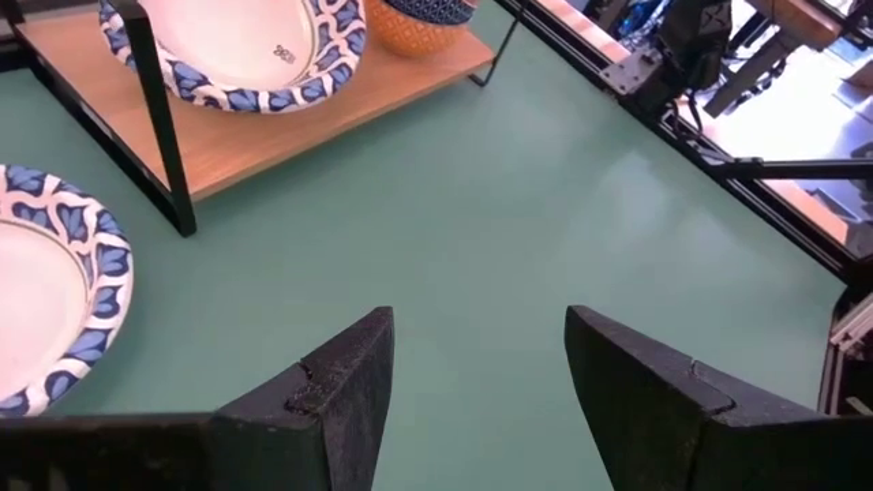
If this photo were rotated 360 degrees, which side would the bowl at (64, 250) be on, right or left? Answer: left
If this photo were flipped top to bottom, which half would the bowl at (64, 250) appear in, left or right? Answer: left
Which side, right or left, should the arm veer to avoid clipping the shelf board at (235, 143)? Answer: right
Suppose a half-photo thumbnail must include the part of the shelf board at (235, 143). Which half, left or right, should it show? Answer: left
